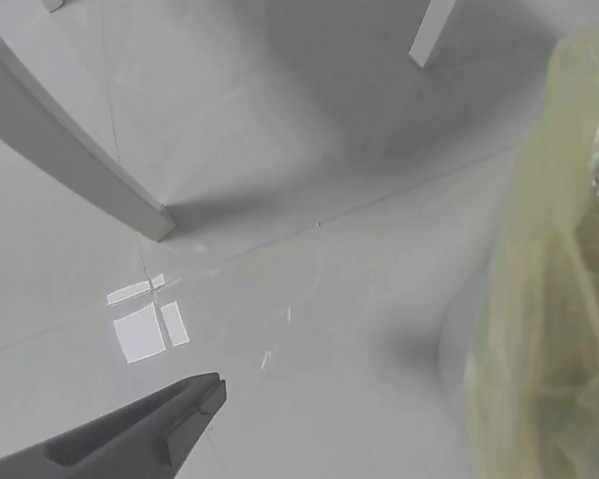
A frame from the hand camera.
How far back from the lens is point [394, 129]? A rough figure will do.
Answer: around 34 cm
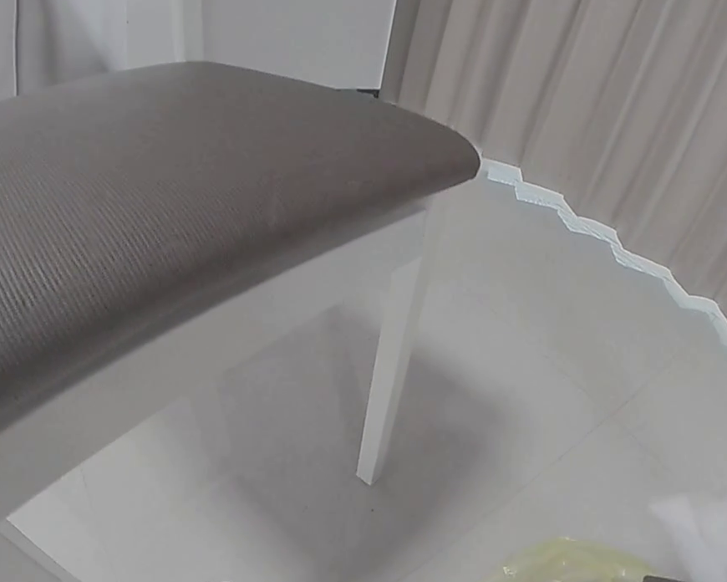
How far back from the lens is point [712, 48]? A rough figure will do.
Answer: around 89 cm
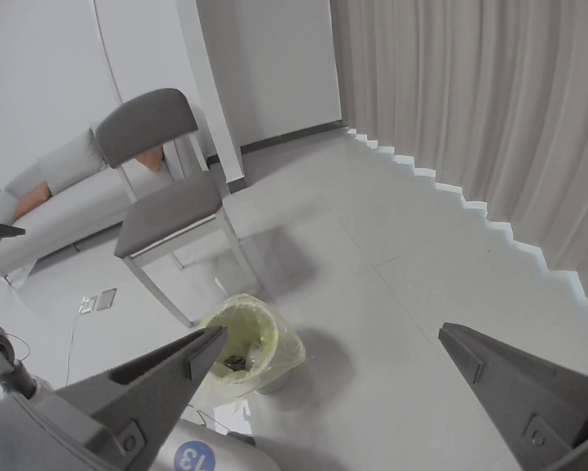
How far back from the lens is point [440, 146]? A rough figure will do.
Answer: around 106 cm
